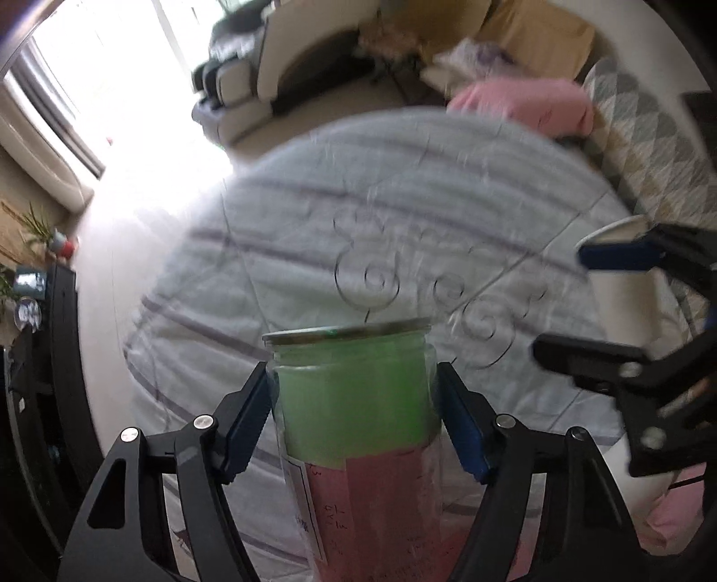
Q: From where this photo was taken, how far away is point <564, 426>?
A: 0.131 meters
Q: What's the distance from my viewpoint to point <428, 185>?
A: 0.195 meters
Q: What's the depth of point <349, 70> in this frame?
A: 1.271 meters
